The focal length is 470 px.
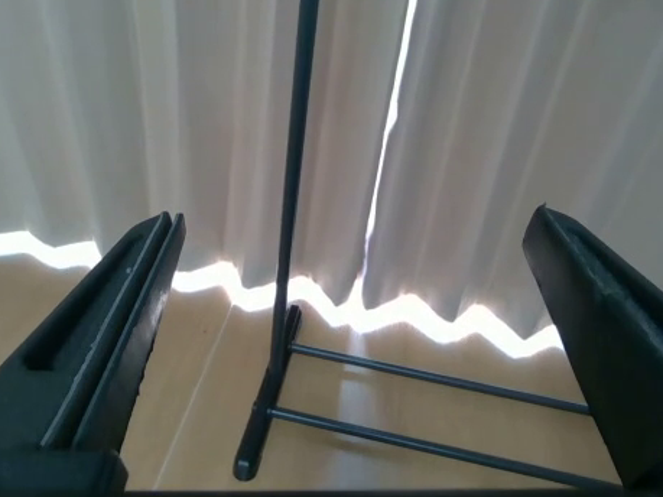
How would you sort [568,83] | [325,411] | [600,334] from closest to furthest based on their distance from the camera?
1. [600,334]
2. [568,83]
3. [325,411]

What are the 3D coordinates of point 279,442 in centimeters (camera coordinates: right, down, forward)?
(-9.6, 35.3, 85.5)

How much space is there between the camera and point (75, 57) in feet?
2.810

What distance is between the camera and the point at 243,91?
86.3 cm

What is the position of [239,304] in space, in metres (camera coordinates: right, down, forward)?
(-0.223, 0.131, 1.118)

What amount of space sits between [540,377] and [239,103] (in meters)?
0.851

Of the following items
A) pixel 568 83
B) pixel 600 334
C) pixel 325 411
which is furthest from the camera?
pixel 325 411

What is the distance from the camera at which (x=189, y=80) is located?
855 mm

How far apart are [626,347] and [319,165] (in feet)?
2.761

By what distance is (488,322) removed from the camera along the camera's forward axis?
1103 millimetres

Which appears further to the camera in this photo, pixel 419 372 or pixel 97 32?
pixel 419 372

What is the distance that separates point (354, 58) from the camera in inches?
32.06

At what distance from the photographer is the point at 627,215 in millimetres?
914

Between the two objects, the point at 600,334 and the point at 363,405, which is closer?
the point at 600,334

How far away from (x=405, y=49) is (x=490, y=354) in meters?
0.679

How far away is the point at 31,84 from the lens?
0.902 m

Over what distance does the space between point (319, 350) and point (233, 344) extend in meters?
0.188

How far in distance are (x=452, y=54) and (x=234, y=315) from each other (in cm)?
70.7

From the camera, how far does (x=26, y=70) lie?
34.79 inches

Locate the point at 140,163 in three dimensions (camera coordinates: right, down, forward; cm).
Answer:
(-41.6, -18.4, 101.0)

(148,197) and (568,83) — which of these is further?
(148,197)

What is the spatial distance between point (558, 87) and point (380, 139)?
0.305m

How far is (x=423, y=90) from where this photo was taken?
0.816 metres
